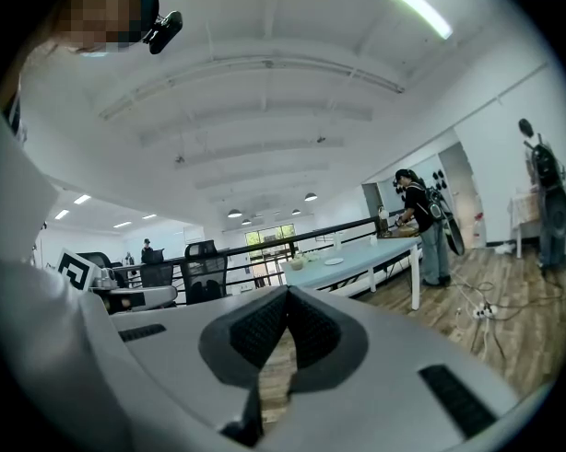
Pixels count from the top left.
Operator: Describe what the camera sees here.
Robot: A wide, fisheye view shows a bright indoor room with white walls, a white beamed ceiling and a wood-look floor. A person wearing a cap and a backpack is at a long table on the right, with black railings and office chairs further left. Dark gripper jaws are in the foreground.
Operator: Which is closer to where the photo was taken from, the point at pixel (x=334, y=260) or point (x=186, y=136)? Format: JSON
Robot: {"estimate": "point at pixel (x=334, y=260)"}
Operator: Camera-to-point (x=194, y=113) range? Give it in m. A rough figure will do. Format: JSON
Robot: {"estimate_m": 2.0}
Operator: How far away does point (x=160, y=264) sit from the point where this was shot? Give it in m. A rough figure will do. Format: JSON
Robot: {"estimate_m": 1.2}
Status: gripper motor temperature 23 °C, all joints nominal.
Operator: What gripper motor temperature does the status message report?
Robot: 23 °C
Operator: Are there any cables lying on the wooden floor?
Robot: Yes, there are cables on the floor on the right side.
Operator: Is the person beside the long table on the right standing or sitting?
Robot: Standing
Operator: Tell me the distance from the viewpoint to point (x=312, y=181). Give it in m. A rough figure will do. Format: JSON
Robot: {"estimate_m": 6.1}
